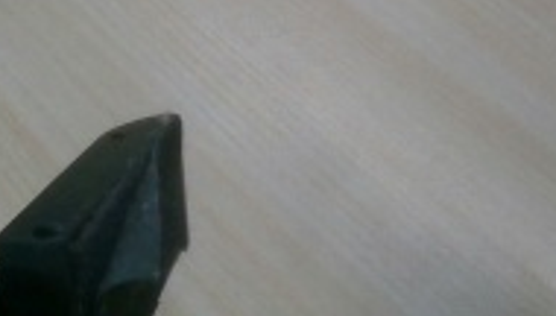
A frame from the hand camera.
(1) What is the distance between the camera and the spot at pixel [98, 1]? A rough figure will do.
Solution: 7 in
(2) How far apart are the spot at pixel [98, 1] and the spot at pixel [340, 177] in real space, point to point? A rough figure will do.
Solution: 3 in
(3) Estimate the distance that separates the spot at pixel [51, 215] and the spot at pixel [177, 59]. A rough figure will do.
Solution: 4 in
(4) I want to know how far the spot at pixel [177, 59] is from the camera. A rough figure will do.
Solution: 7 in
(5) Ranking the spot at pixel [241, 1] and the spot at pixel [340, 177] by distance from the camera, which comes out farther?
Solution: the spot at pixel [241, 1]
